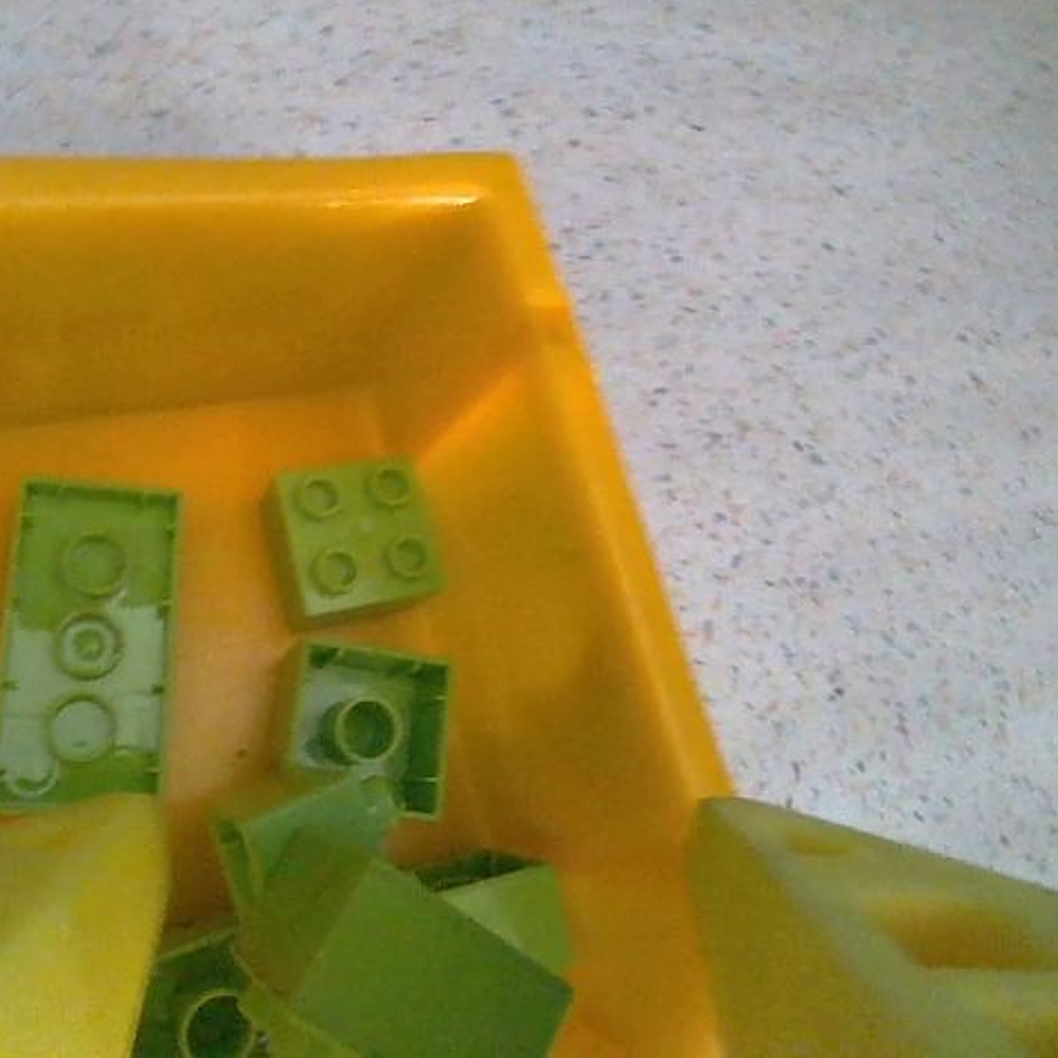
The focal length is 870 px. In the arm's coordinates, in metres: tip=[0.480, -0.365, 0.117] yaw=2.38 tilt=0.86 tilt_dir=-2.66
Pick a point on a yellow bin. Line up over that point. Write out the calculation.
Yellow bin: at (145, 190)
Spot straight below the gripper: (333, 835)
Error right in the image ≈ -0.037 m
Error up in the image ≈ 0.090 m
Image right, in the arm's axes = (cos(yaw), sin(yaw)) = (cos(2.38), sin(2.38)) = (-0.724, 0.690)
Image up, in the arm's axes = (-sin(yaw), cos(yaw)) = (-0.690, -0.724)
Move = error right · image right + error up · image up = -0.037 · (-0.724, 0.690) + 0.090 · (-0.690, -0.724) = (-0.035, -0.091) m
New position = tip + move = (0.480, -0.365) + (-0.035, -0.091) = (0.445, -0.456) m
Distance to move = √((-0.035)² + (-0.091)²) = 0.097 m
Lined up before the move (within 0.02 m)? 0.097 ≥ 0.02, so no
